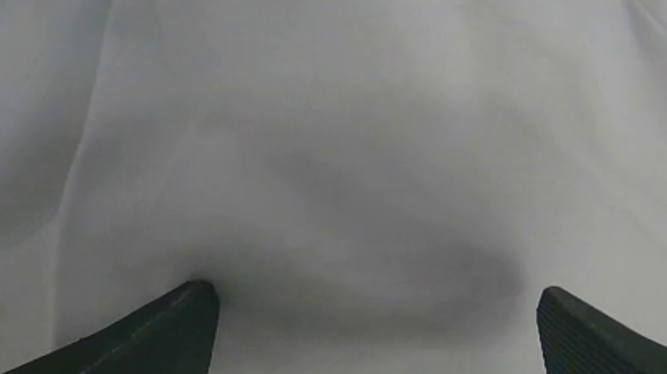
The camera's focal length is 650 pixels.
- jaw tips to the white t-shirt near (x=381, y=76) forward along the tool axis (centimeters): 3.5
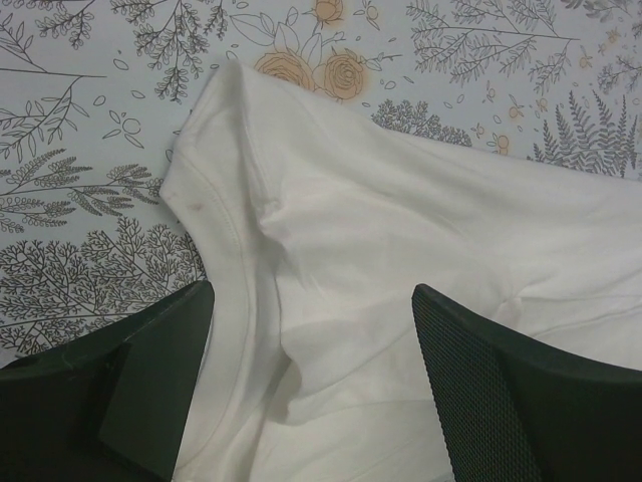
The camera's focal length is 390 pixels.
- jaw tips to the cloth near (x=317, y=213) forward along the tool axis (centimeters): 9.0
